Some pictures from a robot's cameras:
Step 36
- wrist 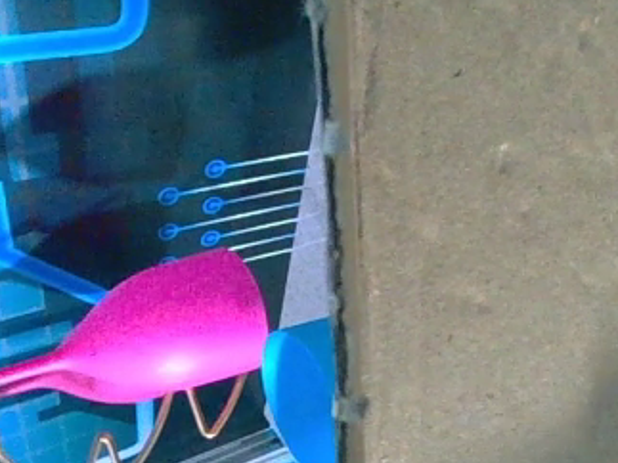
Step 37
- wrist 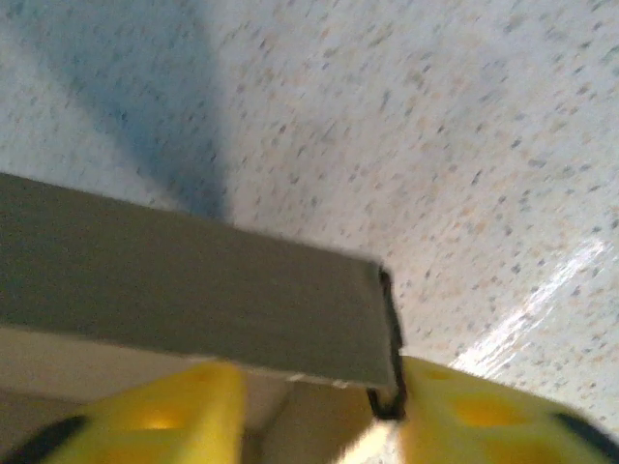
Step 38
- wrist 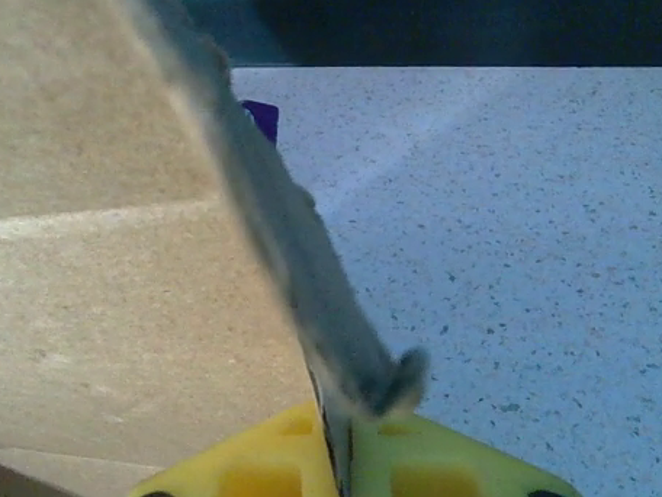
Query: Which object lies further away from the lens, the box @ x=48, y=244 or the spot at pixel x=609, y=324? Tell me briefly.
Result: The spot at pixel x=609, y=324 is more distant.
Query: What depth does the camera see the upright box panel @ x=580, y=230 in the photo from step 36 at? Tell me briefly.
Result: The depth is 4.8 inches.
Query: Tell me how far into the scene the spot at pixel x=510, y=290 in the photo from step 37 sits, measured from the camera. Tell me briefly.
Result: Approximately 6.2 inches.
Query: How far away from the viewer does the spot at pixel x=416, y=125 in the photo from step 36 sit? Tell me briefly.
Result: Looks like 4.0 inches.
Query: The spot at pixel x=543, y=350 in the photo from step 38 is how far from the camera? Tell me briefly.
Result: I'd say 9.7 inches.
